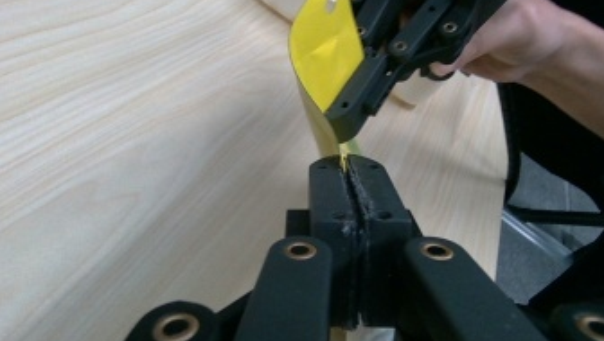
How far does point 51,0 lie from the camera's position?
0.287 metres

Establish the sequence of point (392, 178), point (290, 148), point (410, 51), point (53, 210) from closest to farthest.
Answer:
point (410, 51) < point (53, 210) < point (290, 148) < point (392, 178)

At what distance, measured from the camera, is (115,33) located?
29.4 centimetres

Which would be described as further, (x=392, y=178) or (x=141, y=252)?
(x=392, y=178)

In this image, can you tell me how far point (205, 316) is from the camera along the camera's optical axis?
58 mm

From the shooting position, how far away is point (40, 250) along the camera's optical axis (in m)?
0.188

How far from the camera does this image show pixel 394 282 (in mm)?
82

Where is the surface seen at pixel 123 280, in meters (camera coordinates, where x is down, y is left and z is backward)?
(0.055, 0.089, -0.195)

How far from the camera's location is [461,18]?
0.172 m

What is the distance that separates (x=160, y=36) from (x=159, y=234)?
175mm

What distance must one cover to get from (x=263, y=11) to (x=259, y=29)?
0.115 feet

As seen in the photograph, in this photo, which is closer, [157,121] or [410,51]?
[410,51]

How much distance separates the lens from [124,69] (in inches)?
10.89

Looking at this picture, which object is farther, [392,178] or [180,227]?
[392,178]

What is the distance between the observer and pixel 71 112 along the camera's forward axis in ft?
0.784

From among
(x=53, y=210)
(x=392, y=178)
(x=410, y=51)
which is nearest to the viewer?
(x=410, y=51)

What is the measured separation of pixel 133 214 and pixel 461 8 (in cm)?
19.7

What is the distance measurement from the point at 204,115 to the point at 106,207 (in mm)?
97

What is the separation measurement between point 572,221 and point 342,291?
164.2 cm

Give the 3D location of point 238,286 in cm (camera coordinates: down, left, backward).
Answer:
(6.4, 3.5, -21.7)

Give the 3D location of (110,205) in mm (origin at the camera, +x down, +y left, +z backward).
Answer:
(19, 105, -215)

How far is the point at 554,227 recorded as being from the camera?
1.626 m

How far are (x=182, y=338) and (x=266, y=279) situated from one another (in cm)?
1.6
